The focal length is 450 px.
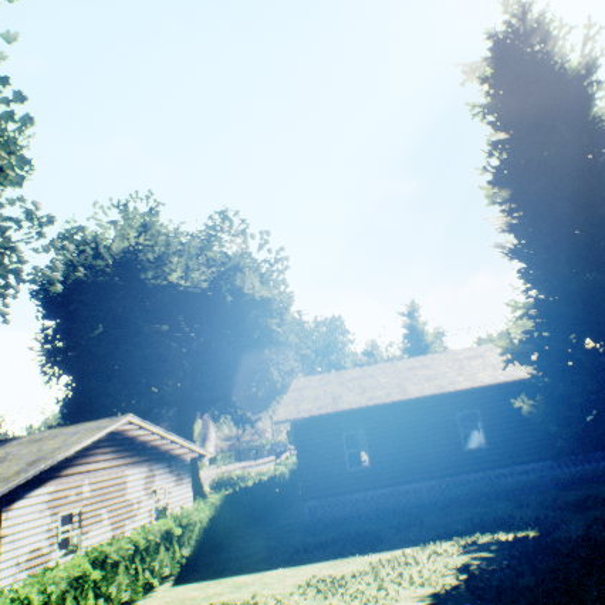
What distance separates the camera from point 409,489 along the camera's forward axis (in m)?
19.1

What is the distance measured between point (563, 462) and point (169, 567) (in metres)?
15.4

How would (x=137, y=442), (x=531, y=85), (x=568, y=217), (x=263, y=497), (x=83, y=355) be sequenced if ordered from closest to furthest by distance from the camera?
(x=568, y=217)
(x=531, y=85)
(x=137, y=442)
(x=263, y=497)
(x=83, y=355)

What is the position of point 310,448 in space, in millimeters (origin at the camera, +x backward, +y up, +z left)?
(-20191, -6299, -474)

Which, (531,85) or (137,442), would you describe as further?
(137,442)

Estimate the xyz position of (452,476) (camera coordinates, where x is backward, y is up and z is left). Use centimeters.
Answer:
(-1885, -724, -637)

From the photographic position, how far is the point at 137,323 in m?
32.2

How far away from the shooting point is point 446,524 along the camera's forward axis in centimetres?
1599

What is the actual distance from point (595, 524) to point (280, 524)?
44.7 ft

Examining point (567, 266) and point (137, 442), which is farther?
point (137, 442)

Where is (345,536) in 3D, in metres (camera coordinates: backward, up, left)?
(-17.26, -8.65, -1.73)

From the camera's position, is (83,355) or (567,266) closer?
(567,266)

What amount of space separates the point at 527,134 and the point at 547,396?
10.9m

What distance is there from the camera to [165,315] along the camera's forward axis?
3010cm

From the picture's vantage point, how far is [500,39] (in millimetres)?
18087

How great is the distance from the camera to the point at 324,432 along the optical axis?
66.4ft

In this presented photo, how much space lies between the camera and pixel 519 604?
29.6ft

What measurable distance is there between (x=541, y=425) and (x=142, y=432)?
56.2 ft

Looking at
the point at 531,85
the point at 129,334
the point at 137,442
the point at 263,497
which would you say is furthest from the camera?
the point at 129,334

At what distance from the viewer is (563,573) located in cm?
1001

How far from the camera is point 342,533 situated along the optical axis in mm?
17777

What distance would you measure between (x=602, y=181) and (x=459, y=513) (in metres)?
13.3

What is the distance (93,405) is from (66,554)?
1494cm
